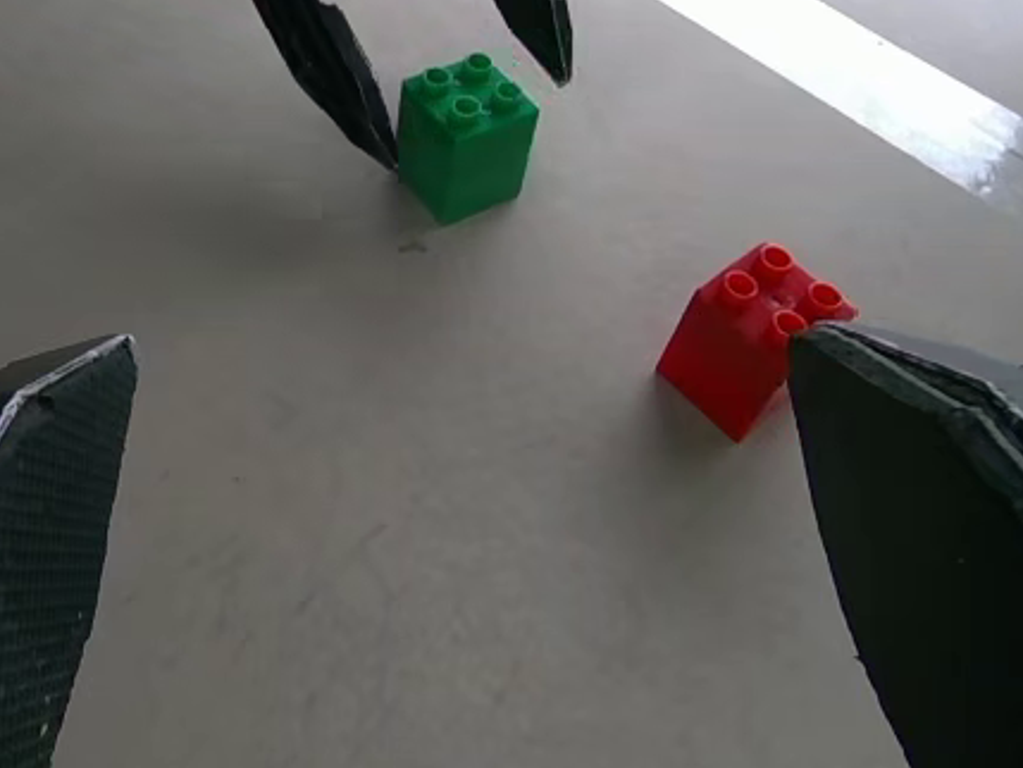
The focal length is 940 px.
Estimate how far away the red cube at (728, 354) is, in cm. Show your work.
True size ≈ 4.6 cm
Endpoints: (687, 400), (805, 272)
Size in pixels = √((805 − 687)² + (400 − 272)²) = 174 px
Depth = focal length × true size ÷ size in pixels = 940 × 4.6 ÷ 174 = 24.9 cm
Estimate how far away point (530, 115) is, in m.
0.272
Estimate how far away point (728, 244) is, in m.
0.291
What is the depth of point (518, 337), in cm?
26.3
